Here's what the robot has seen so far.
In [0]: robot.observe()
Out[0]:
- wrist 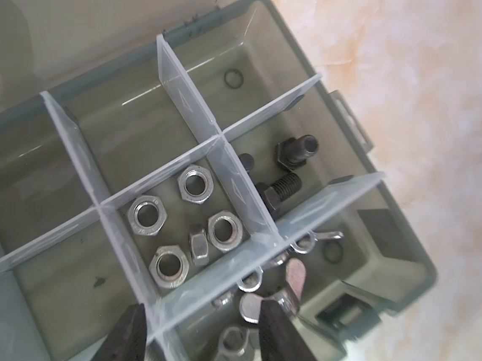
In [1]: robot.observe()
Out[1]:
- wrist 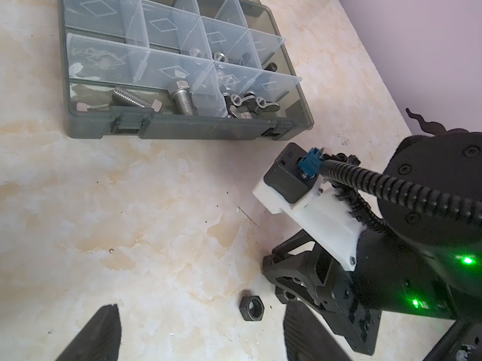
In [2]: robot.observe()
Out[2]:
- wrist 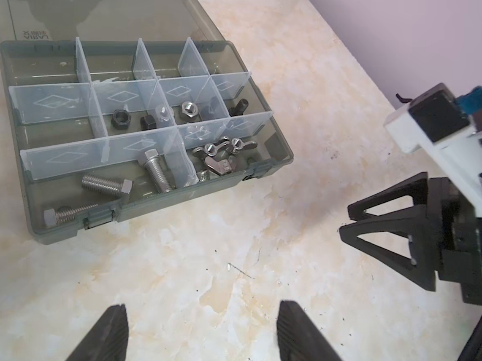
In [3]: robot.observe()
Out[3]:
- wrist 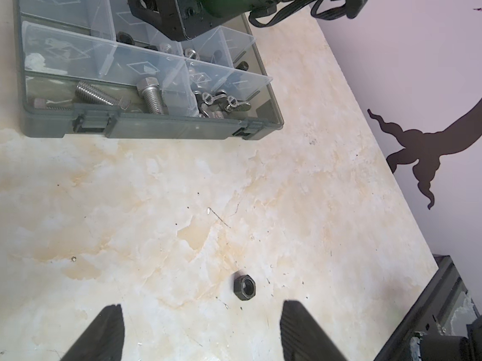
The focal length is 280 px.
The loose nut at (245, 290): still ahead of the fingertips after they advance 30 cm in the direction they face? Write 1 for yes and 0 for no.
0

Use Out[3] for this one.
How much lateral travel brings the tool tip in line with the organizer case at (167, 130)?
left: 3.0 cm

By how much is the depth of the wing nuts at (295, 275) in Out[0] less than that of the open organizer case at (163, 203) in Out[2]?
9.7 cm

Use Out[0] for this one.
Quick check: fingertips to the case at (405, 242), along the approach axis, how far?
around 6.9 cm

